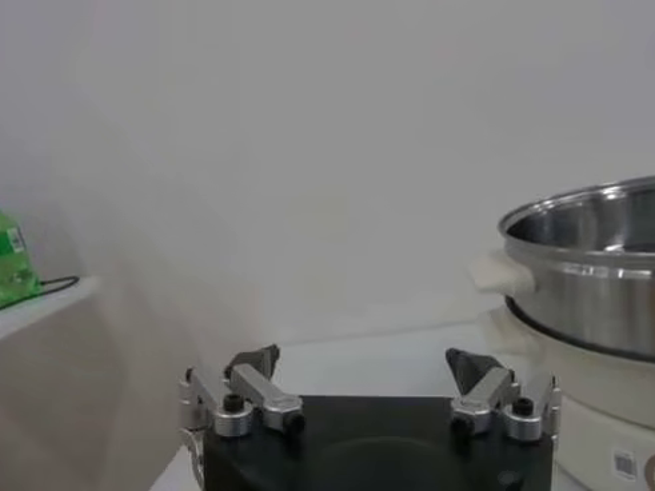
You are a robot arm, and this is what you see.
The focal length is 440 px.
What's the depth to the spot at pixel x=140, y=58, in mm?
719 mm.

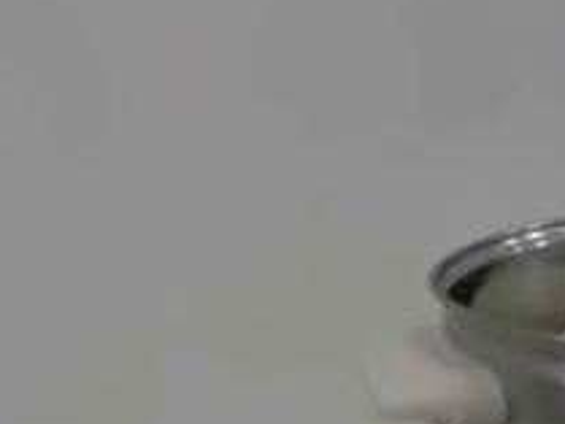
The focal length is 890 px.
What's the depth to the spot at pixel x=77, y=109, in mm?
672 mm.

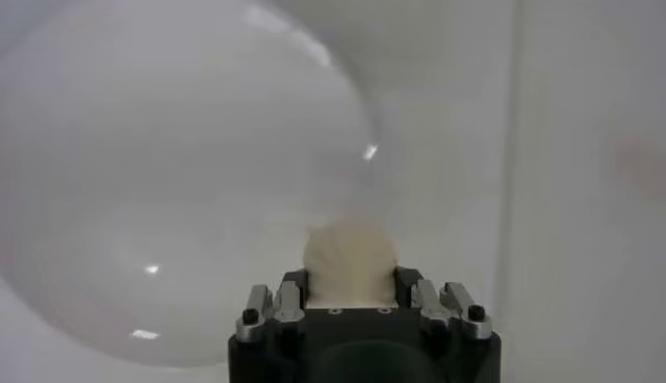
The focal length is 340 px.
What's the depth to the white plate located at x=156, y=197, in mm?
290 mm.

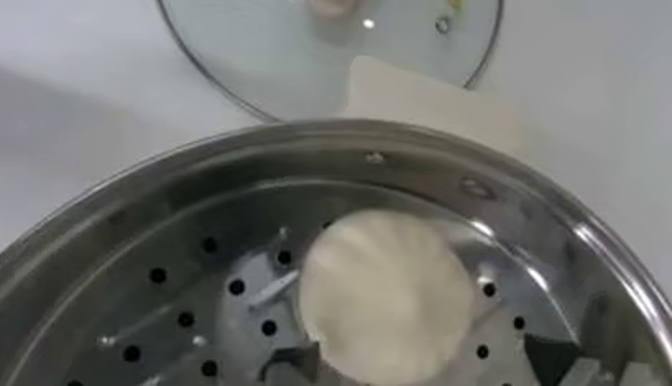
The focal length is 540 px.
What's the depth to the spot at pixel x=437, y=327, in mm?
209 mm.

